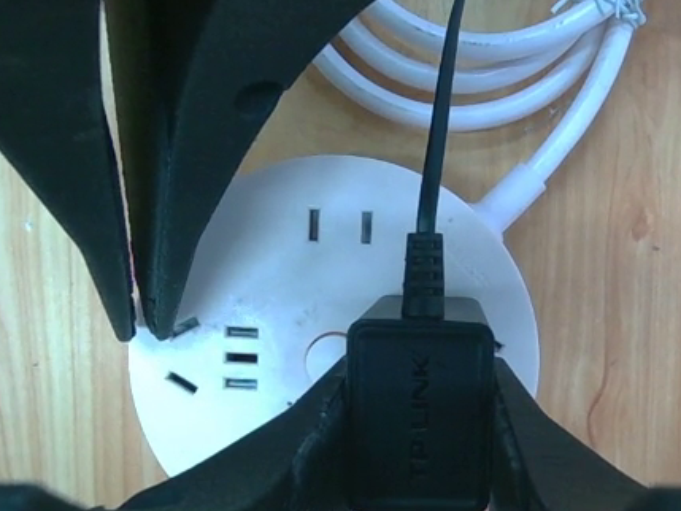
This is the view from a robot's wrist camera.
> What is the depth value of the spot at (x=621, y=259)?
Roughly 19.4 cm.
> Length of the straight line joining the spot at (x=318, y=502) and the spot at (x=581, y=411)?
Roughly 13.1 cm.
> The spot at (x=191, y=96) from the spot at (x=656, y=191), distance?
Roughly 14.7 cm.
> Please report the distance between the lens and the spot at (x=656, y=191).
Roughly 19.4 cm.
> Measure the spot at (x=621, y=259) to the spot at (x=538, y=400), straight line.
Roughly 4.9 cm.
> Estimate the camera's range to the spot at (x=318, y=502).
Roughly 8.9 cm.
